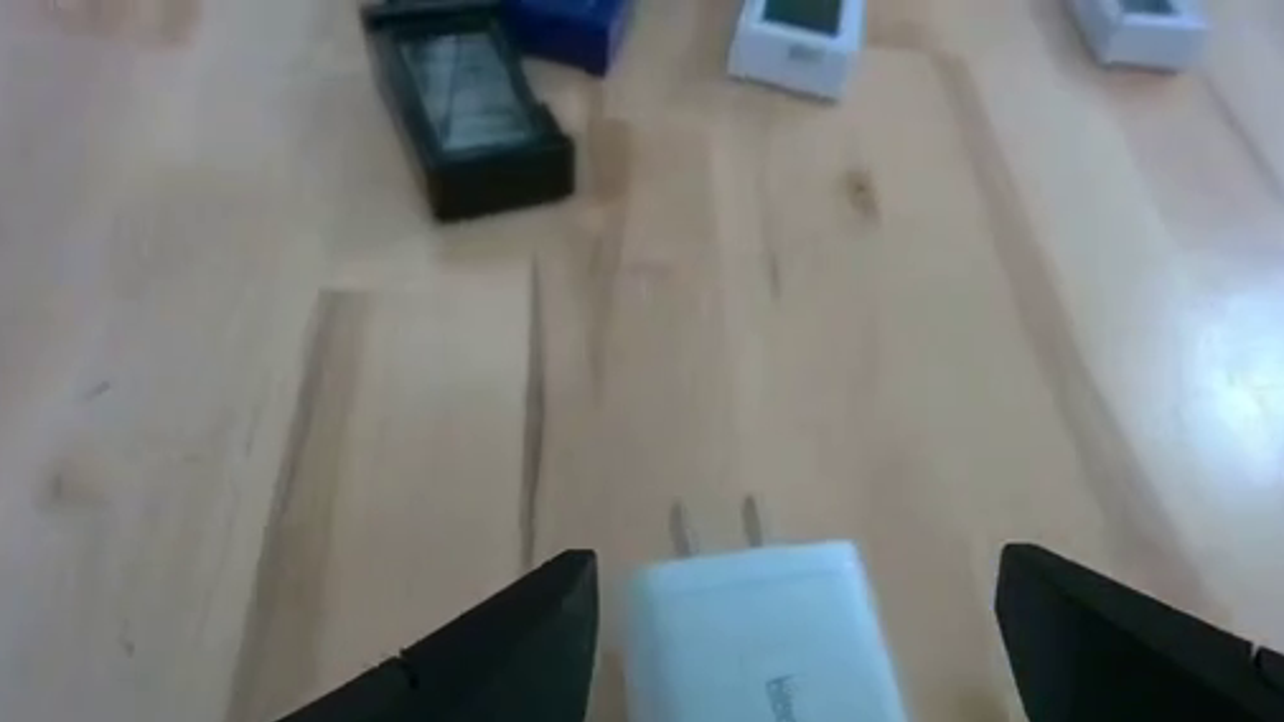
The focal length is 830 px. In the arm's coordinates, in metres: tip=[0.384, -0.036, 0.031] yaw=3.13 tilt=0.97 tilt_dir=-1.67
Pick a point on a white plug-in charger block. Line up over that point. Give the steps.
White plug-in charger block: pixel (776, 713)
Where the gripper would land: (795, 641)
Offset right in the picture ≈ -0.003 m
Offset up in the picture ≈ -0.010 m
Picture right, in the arm's axes = (cos(yaw), sin(yaw)) = (cos(3.13), sin(3.13)) = (-1.000, 0.012)
Picture up, in the arm's axes = (-sin(yaw), cos(yaw)) = (-0.012, -1.000)
Move = offset right * picture right + offset up * picture up = -0.003 * (-1.000, 0.012) + (-0.010) * (-0.012, -1.000) = (0.003, 0.010) m
Goal = tip + move = (0.384, -0.036) + (0.003, 0.010) = (0.387, -0.026) m
Distance to move = sqrt(0.003^2 + 0.010^2) = 0.010 m
Lined up to begin with (within 0.02 m)? 0.010 < 0.02, so yes
